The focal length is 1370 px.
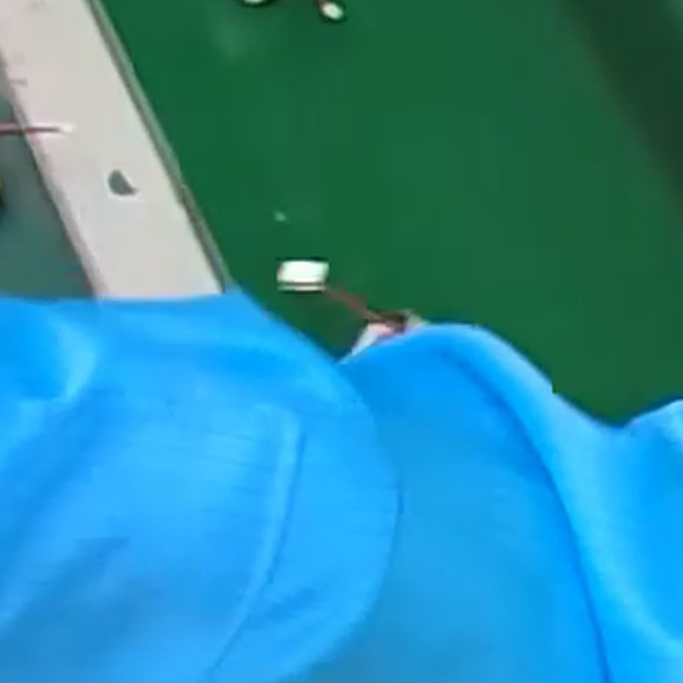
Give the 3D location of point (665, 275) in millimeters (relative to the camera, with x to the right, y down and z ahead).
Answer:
(123, -25, 534)

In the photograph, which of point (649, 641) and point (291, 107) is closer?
point (649, 641)

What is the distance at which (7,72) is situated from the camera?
1.735ft

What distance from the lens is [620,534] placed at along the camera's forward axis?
1.063ft

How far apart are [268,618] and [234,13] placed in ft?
1.059

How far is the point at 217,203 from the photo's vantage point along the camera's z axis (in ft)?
1.723

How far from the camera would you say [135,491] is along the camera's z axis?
27.5cm

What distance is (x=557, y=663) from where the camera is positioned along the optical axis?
317 mm

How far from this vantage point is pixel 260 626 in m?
0.304

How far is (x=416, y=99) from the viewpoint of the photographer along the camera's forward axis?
1.734 ft

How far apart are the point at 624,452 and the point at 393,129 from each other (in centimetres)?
21.8

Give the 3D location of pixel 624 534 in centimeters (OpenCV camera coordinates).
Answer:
(6.6, 4.5, 32.4)

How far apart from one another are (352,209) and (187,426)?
25.7 centimetres

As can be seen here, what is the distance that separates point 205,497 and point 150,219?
0.256 m

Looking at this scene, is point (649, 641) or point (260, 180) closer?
point (649, 641)

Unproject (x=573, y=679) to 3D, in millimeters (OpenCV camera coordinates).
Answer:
(54, 79, 320)

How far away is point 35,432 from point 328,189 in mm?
274

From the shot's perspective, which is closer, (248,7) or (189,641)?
(189,641)

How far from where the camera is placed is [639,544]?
324mm

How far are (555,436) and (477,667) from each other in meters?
0.058

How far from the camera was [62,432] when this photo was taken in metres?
0.270
